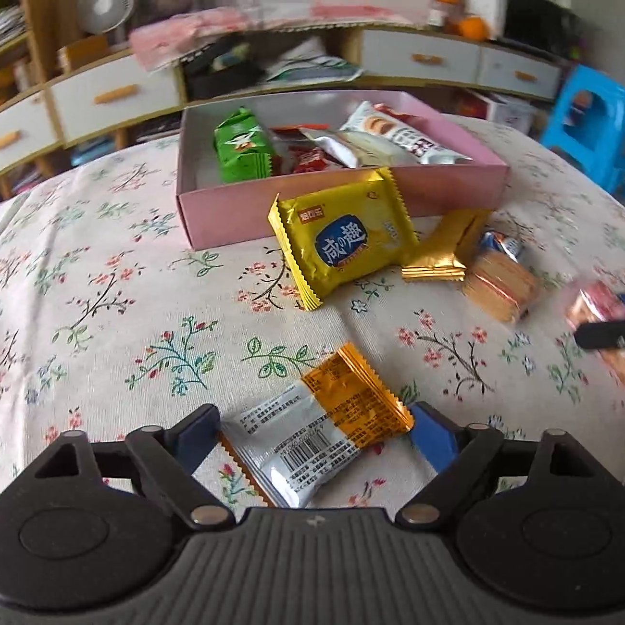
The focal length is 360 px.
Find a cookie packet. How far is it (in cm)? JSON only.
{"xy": [297, 439], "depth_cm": 13.6}
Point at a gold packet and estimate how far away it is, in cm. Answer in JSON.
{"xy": [443, 255], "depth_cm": 19.7}
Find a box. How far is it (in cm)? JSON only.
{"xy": [516, 113], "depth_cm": 108.1}
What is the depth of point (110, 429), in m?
0.152
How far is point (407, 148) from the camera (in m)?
0.257
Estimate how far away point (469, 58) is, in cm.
90.2
